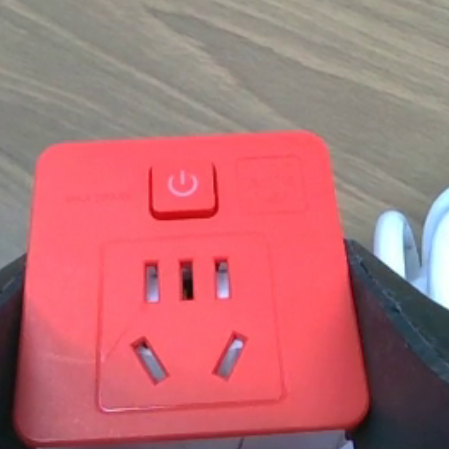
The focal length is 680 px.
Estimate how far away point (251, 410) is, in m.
0.112
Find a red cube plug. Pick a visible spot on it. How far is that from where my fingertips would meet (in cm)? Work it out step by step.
Where the fingertips would meet: at (192, 262), depth ≈ 14.9 cm
Red cube plug: at (192, 345), depth ≈ 11.7 cm
Forward = object depth - fingertip depth = 11.7 - 14.9 = -3.2 cm
Right of the fingertips ≈ 0.1 cm
Down from the fingertips ≈ 1.0 cm
Straight-line distance = sqrt(forward^2 + right^2 + down^2) = sqrt((-3.2)^2 + 0.1^2 + 1.0^2) = 3.4 cm
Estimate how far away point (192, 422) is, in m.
0.111
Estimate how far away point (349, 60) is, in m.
0.245
